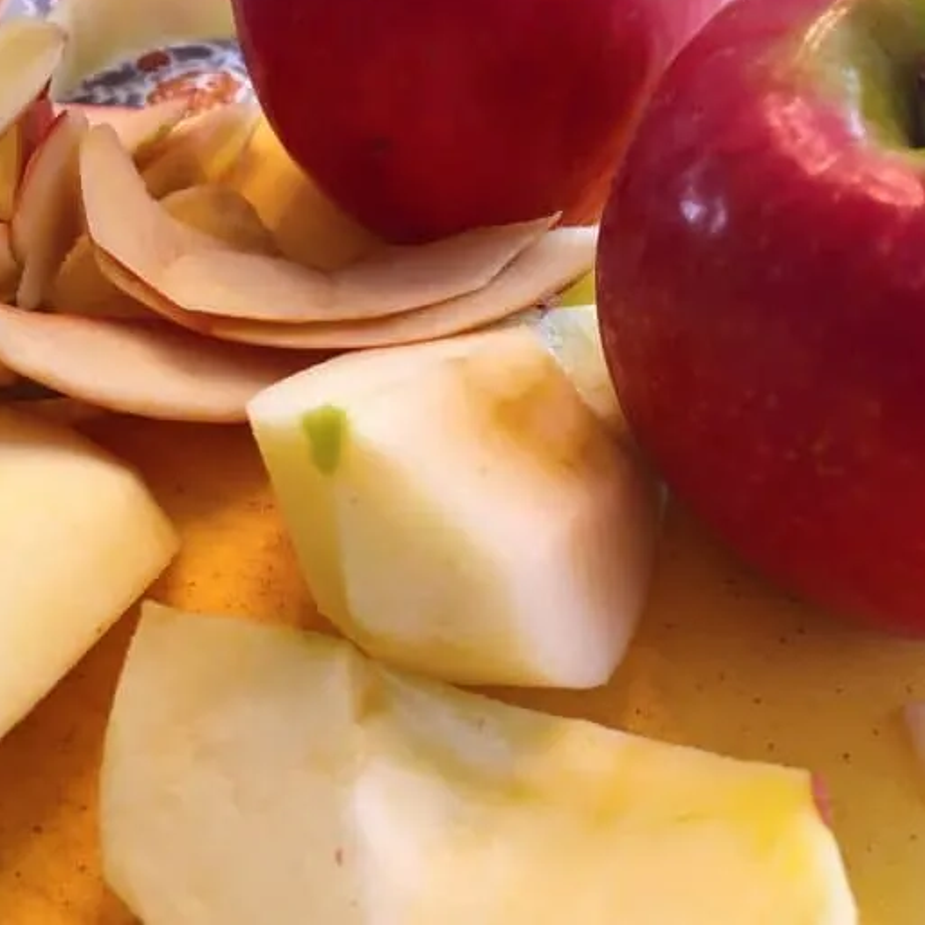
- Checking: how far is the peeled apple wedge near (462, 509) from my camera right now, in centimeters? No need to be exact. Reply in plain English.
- In this image, the depth of the peeled apple wedge near (462, 509) is roughly 29 cm.
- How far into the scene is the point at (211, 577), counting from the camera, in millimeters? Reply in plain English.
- The estimated depth of the point at (211, 577) from the camera is 327 mm.
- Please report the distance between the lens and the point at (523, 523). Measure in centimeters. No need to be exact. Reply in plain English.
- The camera sees the point at (523, 523) at a depth of 29 cm.
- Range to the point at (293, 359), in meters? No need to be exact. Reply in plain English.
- From where the picture was taken, the point at (293, 359) is about 0.34 m away.
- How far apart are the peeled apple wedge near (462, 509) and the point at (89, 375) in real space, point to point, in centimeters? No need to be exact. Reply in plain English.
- Between the peeled apple wedge near (462, 509) and the point at (89, 375), the distance is 7 cm.
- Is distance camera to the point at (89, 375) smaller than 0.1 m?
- no
